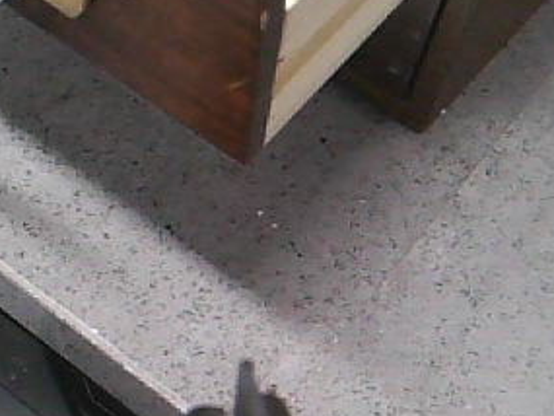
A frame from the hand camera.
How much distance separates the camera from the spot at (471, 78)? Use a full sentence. The spot at (471, 78) has a depth from the camera of 45.8 cm.
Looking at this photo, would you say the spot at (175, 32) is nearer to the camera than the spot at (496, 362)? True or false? true
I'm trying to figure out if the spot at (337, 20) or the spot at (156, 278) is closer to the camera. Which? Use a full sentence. The spot at (337, 20) and the spot at (156, 278) differ in depth, and the closer of them is the spot at (337, 20).
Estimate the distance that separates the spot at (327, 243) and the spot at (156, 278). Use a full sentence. From the spot at (327, 243) to the spot at (156, 278) it is 7.4 cm.
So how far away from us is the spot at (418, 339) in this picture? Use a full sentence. From the lens, the spot at (418, 339) is about 38.5 cm away.
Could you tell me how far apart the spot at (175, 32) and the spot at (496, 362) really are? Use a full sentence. The spot at (175, 32) and the spot at (496, 362) are 19.9 cm apart.
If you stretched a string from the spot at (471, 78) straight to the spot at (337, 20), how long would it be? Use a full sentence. The distance from the spot at (471, 78) to the spot at (337, 20) is 18.7 cm.
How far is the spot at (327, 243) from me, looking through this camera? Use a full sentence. Along the camera's viewing axis, the spot at (327, 243) is 40.4 cm out.
